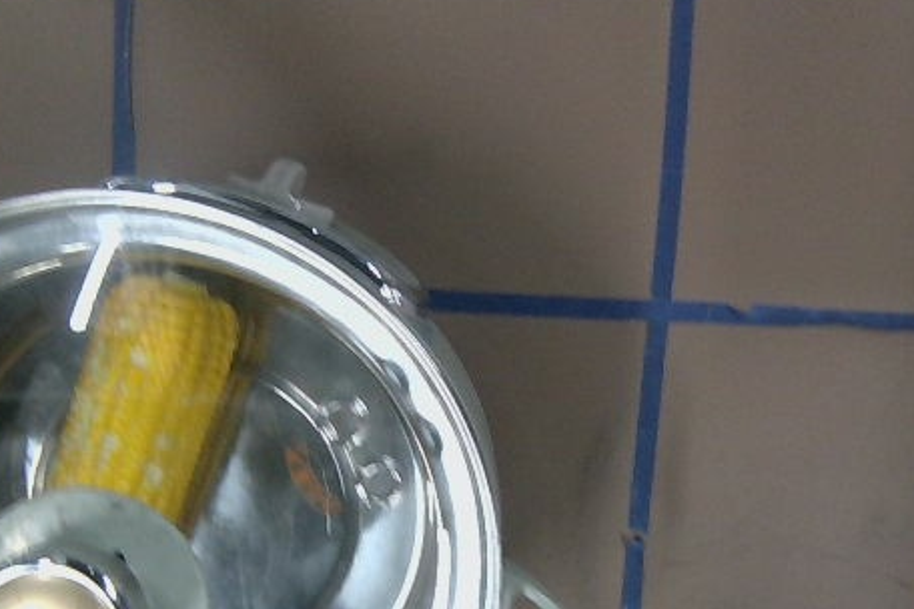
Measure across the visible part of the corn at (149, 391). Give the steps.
Real size: about 5.2 cm
Edges: (83, 371), (225, 414)
Apparent size = sqrt((225 - 83)^2 + (414 - 371)^2) = 148 px
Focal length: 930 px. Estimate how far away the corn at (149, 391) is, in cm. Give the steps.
Distance = focal length * real size / apparent size = 930 * 5.2 / 148 = 32.7 cm
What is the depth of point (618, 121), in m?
0.41
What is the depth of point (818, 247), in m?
0.42
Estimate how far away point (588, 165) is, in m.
0.41
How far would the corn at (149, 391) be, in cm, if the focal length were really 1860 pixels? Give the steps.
Distance = focal length * real size / apparent size = 1860 * 5.2 / 148 = 65.4 cm
